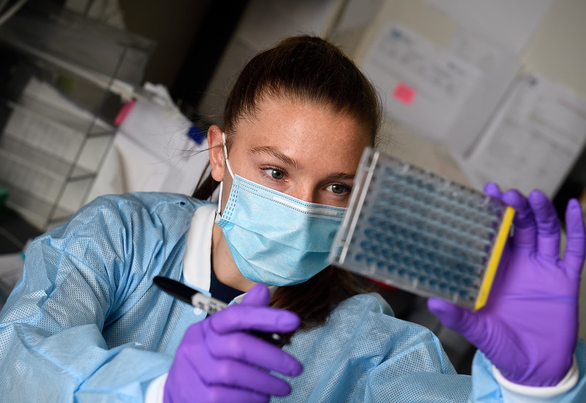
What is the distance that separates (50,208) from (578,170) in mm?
2872

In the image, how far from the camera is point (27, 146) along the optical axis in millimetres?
2211

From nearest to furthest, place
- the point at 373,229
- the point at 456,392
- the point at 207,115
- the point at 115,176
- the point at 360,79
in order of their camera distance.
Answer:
the point at 373,229, the point at 456,392, the point at 360,79, the point at 207,115, the point at 115,176

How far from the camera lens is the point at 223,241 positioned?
1263 mm

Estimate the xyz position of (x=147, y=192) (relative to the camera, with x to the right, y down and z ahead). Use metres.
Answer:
(-0.40, -0.02, 1.38)

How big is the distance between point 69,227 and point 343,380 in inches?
28.6

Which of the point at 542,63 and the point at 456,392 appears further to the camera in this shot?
the point at 542,63

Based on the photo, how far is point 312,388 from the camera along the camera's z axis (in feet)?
3.81

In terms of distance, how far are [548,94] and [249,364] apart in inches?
106

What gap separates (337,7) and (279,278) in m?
1.57

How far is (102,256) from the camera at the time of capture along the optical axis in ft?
3.53

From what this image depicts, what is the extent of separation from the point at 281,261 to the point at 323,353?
28 cm

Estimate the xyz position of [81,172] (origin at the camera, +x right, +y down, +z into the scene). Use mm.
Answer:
(-932, -130, 2182)

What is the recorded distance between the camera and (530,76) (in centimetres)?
278

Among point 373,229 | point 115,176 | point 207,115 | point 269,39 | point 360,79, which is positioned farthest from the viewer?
point 269,39

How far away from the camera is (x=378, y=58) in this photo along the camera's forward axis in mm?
2738

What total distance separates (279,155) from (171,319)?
1.57 feet

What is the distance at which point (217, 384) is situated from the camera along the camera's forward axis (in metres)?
0.69

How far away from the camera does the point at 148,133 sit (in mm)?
2045

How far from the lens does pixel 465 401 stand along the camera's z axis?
3.29 ft

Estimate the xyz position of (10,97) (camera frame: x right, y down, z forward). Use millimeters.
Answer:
(-1235, -456, 2170)

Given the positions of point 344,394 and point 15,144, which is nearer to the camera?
point 344,394

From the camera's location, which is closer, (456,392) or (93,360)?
(93,360)
